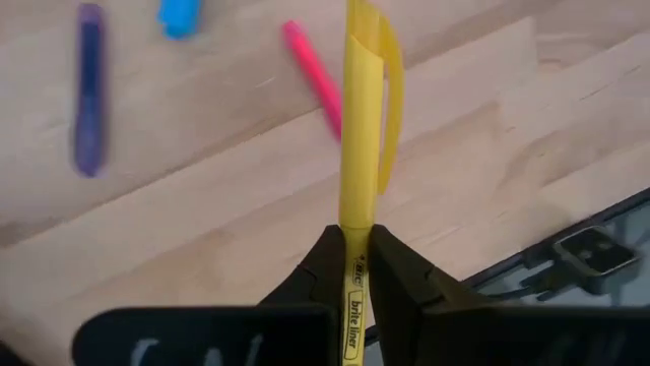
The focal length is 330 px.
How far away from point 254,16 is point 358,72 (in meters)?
0.13

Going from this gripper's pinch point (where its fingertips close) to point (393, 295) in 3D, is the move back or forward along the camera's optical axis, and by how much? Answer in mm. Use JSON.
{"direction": "back", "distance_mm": 35}

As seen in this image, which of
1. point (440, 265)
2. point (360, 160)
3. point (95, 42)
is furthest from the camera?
point (440, 265)

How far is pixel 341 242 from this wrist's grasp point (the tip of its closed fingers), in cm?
2.0

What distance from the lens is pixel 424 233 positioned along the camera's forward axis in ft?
0.87

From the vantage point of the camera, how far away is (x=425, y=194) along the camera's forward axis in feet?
0.83

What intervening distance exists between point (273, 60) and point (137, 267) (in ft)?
0.54

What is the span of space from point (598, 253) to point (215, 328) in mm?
337

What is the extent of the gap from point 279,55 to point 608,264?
0.30 metres

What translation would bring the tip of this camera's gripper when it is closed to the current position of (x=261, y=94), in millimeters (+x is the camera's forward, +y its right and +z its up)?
(88, -50, 74)

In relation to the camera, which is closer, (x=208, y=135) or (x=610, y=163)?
(x=208, y=135)

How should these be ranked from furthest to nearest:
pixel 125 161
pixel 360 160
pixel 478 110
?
pixel 478 110
pixel 125 161
pixel 360 160

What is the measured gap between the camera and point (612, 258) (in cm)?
26.5

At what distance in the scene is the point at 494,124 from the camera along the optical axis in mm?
244

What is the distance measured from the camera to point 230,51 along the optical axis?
0.606 ft

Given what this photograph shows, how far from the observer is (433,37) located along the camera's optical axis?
20.9cm

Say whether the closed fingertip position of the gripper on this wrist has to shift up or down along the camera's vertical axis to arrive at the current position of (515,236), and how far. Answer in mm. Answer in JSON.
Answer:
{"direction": "down", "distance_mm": 26}

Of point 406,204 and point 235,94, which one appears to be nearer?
point 235,94

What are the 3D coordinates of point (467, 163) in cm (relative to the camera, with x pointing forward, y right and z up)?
(25.1, 10.7, 1.7)

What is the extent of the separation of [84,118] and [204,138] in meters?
0.06

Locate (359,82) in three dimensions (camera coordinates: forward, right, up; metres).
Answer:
(0.083, 0.008, 0.026)

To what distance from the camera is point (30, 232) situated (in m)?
0.20

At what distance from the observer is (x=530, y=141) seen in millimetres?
258

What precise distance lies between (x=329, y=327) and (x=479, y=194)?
257 millimetres

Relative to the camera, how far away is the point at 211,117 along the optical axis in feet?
0.64

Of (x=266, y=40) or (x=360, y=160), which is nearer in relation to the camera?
(x=360, y=160)

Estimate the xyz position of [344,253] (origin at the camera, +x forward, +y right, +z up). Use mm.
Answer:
(85, 4, -17)
